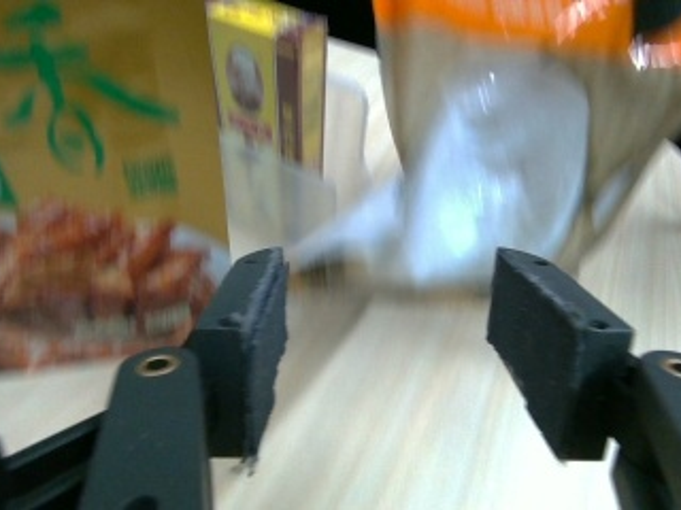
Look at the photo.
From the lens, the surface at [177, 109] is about 131 millimetres away.
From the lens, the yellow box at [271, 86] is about 216 millimetres away.
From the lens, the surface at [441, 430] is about 208 millimetres away.
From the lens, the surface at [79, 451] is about 63 millimetres away.
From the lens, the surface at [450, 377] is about 228 millimetres away.
